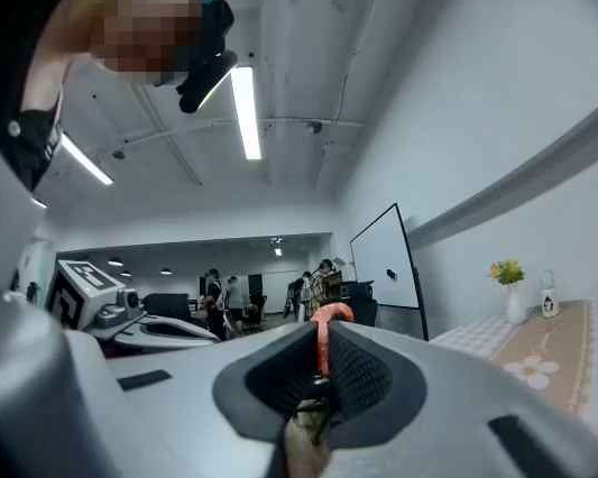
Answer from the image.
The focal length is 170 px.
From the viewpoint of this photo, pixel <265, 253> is 5.58 meters away.
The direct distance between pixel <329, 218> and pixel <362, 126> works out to 1.81 meters.
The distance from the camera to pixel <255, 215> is 3.25 meters.
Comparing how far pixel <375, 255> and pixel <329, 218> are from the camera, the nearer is pixel <375, 255>.
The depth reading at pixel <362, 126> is 1.88 meters.
